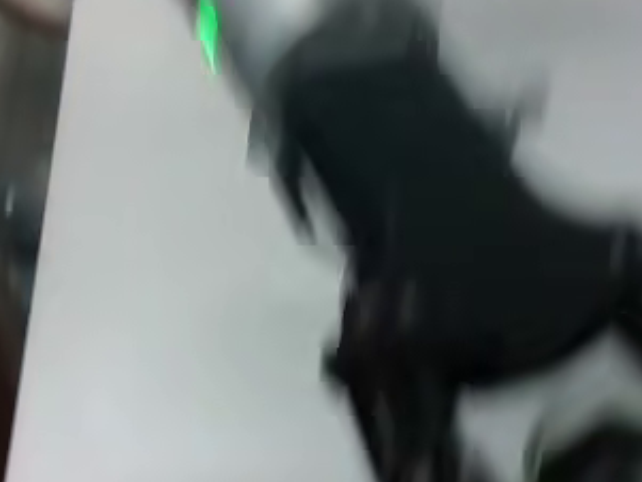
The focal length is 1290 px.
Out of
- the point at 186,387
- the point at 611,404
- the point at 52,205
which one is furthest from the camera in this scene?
the point at 52,205

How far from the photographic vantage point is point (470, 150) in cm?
31.0

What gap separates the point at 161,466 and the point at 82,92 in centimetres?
20.7

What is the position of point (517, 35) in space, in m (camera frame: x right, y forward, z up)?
(0.087, 0.576, 0.091)

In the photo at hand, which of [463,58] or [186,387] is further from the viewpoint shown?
[463,58]

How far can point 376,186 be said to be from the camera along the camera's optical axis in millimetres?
303

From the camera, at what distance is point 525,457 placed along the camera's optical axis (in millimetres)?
392

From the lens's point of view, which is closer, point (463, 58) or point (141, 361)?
point (141, 361)

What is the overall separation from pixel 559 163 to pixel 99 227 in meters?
0.19

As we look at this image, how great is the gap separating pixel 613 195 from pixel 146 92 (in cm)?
21.4

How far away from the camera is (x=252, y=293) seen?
499 millimetres

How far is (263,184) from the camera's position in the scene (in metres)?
0.54

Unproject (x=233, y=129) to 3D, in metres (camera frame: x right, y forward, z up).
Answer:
(-0.038, 0.562, 0.048)

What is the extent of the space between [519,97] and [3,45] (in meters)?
1.27

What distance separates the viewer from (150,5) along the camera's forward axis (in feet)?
2.06

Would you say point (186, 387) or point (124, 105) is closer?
point (186, 387)

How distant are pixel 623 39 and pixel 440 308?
313mm

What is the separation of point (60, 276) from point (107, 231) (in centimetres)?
2.8

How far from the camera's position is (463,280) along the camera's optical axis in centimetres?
29.1

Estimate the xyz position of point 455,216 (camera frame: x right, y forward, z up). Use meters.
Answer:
(0.031, 0.299, 0.006)

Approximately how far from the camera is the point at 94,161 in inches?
22.07

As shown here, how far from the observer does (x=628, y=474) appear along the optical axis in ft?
1.25

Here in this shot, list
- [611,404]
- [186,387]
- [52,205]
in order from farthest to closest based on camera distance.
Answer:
[52,205]
[186,387]
[611,404]
